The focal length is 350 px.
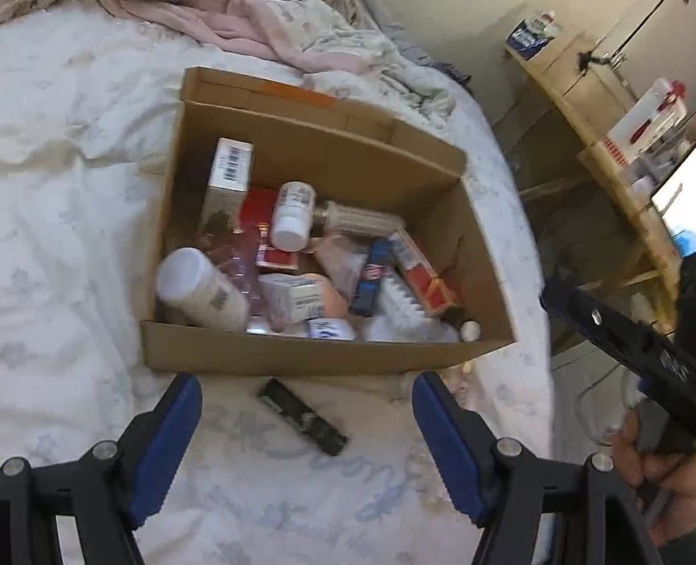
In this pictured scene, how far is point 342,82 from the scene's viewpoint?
42.6cm

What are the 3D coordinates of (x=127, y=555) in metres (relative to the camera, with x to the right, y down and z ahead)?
(-0.036, 0.048, 0.038)

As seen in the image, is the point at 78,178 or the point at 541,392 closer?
the point at 78,178

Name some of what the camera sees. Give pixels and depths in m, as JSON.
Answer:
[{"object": "box", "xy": [322, 353], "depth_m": 0.209}]

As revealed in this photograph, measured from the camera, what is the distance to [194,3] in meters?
0.433

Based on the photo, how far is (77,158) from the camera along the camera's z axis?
0.799 feet

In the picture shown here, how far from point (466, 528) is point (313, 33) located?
716mm

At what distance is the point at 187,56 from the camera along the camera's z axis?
1.280ft

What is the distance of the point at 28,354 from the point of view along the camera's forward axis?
0.526 ft

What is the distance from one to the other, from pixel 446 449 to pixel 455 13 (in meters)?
1.147

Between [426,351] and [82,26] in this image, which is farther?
[82,26]

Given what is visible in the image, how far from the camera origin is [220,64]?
41.2 cm

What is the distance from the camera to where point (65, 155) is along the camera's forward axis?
23.6 cm

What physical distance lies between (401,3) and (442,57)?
223 millimetres

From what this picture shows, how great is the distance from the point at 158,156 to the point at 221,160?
4.16 inches

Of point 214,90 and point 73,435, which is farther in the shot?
point 214,90

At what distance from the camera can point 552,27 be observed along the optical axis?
2.193ft

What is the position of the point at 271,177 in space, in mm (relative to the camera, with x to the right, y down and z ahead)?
(-67, -94, 299)
